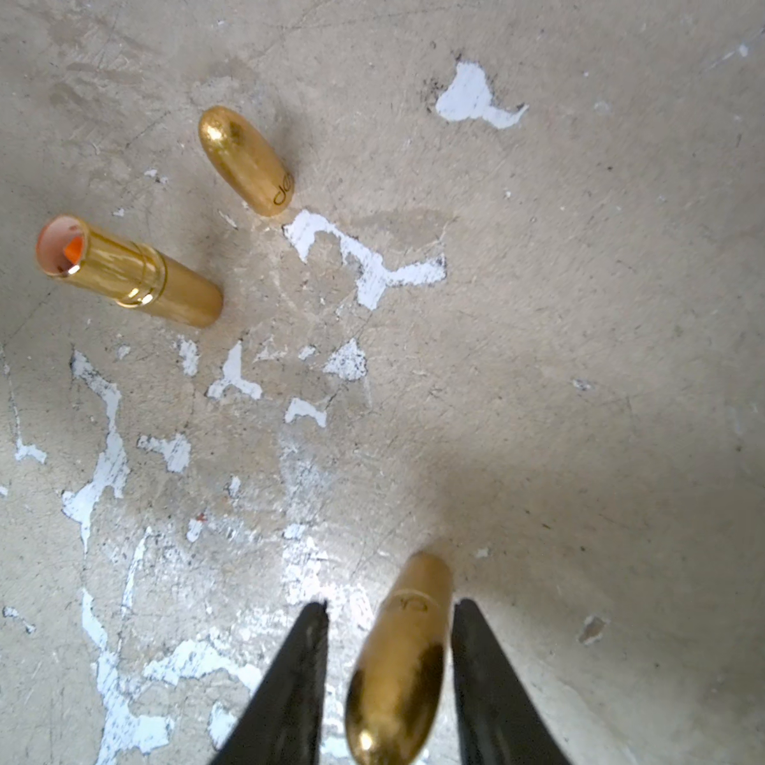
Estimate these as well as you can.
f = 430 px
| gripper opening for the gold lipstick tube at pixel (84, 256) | 1.8cm |
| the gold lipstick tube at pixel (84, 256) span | 5.8cm |
